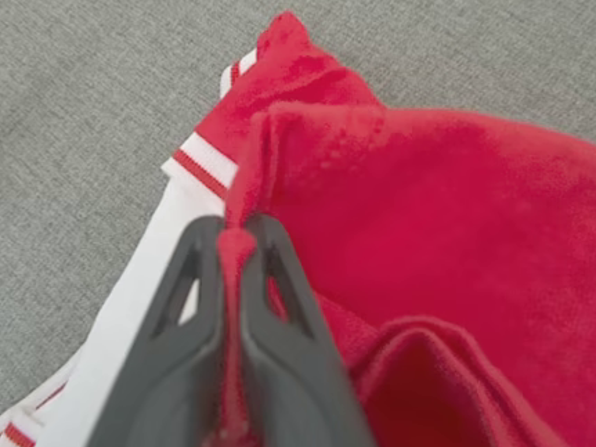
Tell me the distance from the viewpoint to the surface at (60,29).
242 millimeters
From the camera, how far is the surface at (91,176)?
219 millimeters
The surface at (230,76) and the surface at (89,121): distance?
54 millimeters
